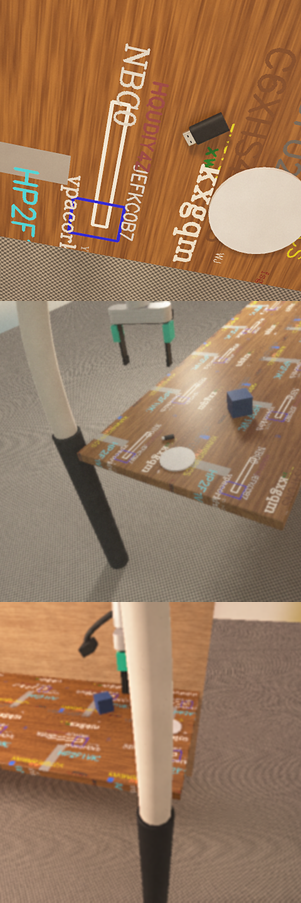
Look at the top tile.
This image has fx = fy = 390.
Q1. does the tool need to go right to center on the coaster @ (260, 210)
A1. Yes.

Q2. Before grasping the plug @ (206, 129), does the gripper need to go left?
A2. No.

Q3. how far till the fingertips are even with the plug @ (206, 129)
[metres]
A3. 0.193 m.

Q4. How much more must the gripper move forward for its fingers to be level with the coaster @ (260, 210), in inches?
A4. 7.7 in.

